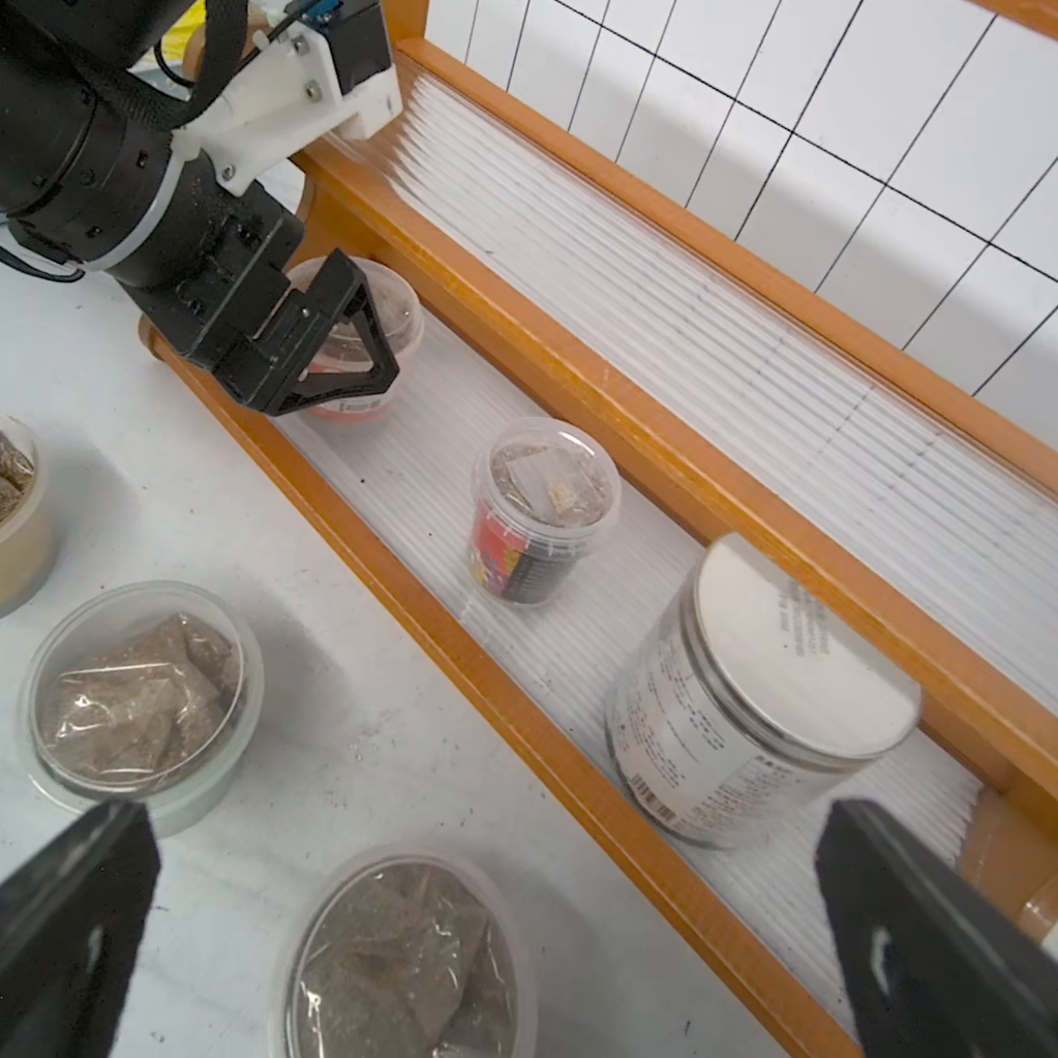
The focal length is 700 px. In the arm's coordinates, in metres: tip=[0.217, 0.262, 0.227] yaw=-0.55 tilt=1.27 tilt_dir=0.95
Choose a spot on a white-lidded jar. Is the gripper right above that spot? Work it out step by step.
White-lidded jar: pixel (758, 701)
Spot straight below the gripper: (376, 1031)
Offset right in the picture ≈ 0.109 m
Offset up in the picture ≈ 0.076 m
Picture right, in the arm's axes = (cos(yaw), sin(yaw)) = (cos(-0.55), sin(-0.55)) = (0.853, -0.523)
Picture up, in the arm's axes = (-sin(yaw), cos(yaw)) = (0.523, 0.853)
Move = offset right × picture right + offset up × picture up = 0.109 × (0.853, -0.523) + 0.076 × (0.523, 0.853) = (0.133, 0.008) m
Goal = tip + move = (0.217, 0.262) + (0.133, 0.008) = (0.350, 0.270) m
Length of the move = √(0.133² + 0.008²) = 0.133 m
Lined up (within 0.02 m)? 0.133 ≥ 0.02, so no
